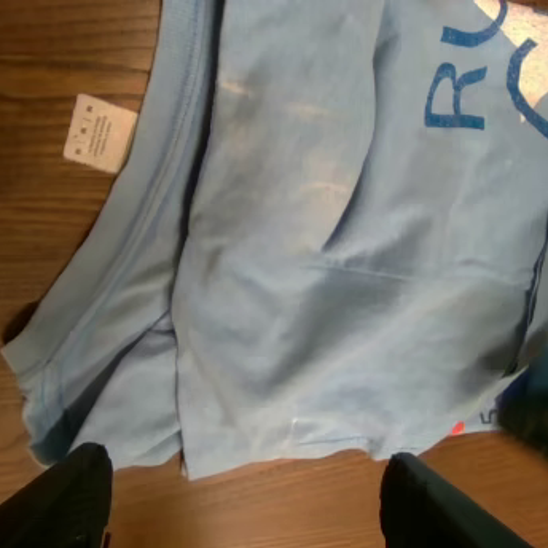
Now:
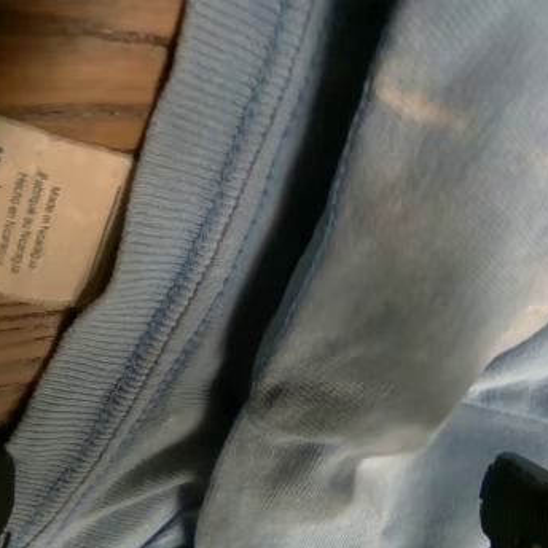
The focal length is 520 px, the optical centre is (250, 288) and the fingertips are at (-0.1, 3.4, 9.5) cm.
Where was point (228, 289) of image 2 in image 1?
[180, 172]
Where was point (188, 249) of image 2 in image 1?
[161, 151]
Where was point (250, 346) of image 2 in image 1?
[190, 200]
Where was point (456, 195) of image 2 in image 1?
[255, 122]
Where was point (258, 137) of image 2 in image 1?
[185, 105]
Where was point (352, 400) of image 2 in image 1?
[230, 221]
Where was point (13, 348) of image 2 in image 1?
[93, 192]
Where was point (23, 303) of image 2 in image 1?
[97, 170]
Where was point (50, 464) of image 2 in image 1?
[104, 256]
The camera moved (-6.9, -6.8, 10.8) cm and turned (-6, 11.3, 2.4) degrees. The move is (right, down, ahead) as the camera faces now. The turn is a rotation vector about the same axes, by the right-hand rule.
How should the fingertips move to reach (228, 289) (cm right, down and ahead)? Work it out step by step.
Same point in image 1: (180, 172)
Lens distortion: small
With the camera's turn undone = (180, 172) rotated by (6, -11.3, -2.4) degrees = (61, 111)
Disparity in y = 111 - 289 = -178 px
Pixels from centre = 111 - 288 = -177 px
Depth = (focal length · move down - pixels from centre · move ahead) / disparity = (520 · (-6.8) - (-177) · 10.8) / (-178) = (-3536 - (-1911.6)) / (-178) = -1624.4 / (-178) = 9.1 cm
Right of the camera = (x - centre x) · depth / focal length = (228 - 250) · 9.1 / 520 = -0.4 cm
Down from the camera = (y - centre y) · depth / focal length = (289 - 288) · 9.1 / 520 = 0.0 cm
From the fingertips = (right, down, depth) - fingertips = (-0.4, 0.0, 9.1) - (-0.1, 3.4, 9.5) = (-0.3, -3.4, -0.4) cm
Would closing now pinch that exact spot? no
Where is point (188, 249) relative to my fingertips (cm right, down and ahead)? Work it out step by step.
Same point in image 1: (161, 151)
Lens distortion: small
With the camera's turn undone = (161, 151) rotated by (6, -11.3, -2.4) degrees = (37, 87)
Disparity in y = 87 - 249 = -162 px
Pixels from centre = 87 - 288 = -201 px
Depth = (focal length · move down - pixels from centre · move ahead) / disparity = (520 · (-6.8) - (-201) · 10.8) / (-162) = (-3536 - (-2170.8)) / (-162) = -1365.2 / (-162) = 8.4 cm
Right of the camera = (x - centre x) · depth / focal length = (188 - 250) · 8.4 / 520 = -1.0 cm
Down from the camera = (y - centre y) · depth / focal length = (249 - 288) · 8.4 / 520 = -0.6 cm
From the fingertips = (right, down, depth) - fingertips = (-1.0, -0.6, 8.4) - (-0.1, 3.4, 9.5) = (-0.9, -4.0, -1.1) cm
Would closing now pinch that exact spot? no
